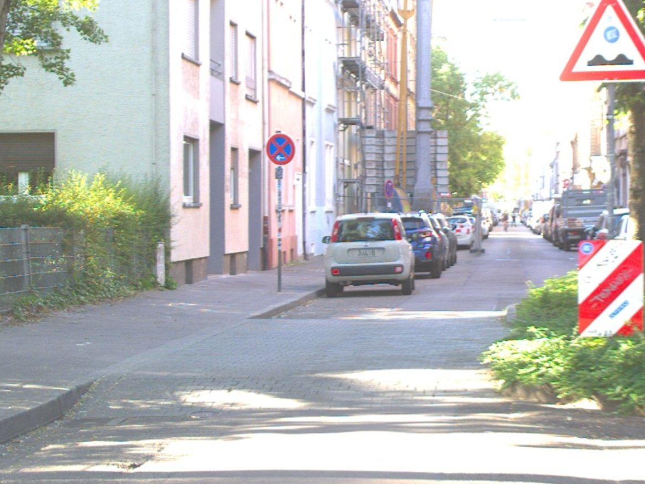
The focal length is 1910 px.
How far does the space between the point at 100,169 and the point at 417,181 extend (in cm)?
3539

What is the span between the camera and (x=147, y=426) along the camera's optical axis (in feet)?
49.2

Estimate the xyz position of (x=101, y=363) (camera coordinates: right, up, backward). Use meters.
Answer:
(-2.13, -1.16, -18.49)

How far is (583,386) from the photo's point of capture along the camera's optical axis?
14.5 meters

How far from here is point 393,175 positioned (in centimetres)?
6918

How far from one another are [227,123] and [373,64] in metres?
27.7

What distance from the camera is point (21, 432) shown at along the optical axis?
541 inches

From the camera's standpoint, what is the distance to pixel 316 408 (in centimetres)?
1536

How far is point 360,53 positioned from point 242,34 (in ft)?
92.5

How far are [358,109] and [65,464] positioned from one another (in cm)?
5530

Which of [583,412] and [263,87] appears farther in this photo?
[263,87]

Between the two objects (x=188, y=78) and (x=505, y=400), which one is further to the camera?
(x=188, y=78)

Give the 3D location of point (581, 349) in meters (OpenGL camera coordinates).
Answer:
(2.09, -0.86, -15.32)

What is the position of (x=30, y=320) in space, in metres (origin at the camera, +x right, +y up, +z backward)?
(-3.60, -0.96, -23.57)

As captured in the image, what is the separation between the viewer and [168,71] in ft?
112

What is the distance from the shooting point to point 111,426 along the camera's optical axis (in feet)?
49.1

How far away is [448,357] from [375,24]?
5301 cm

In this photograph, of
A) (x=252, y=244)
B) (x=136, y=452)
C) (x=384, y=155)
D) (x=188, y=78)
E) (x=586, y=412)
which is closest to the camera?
(x=136, y=452)

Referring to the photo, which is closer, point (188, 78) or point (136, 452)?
point (136, 452)

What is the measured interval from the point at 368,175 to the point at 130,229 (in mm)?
43312

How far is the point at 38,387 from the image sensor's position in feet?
52.8

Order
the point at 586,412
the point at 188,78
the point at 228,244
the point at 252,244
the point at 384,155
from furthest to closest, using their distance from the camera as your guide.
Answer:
1. the point at 384,155
2. the point at 252,244
3. the point at 228,244
4. the point at 188,78
5. the point at 586,412

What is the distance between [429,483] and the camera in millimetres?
10791
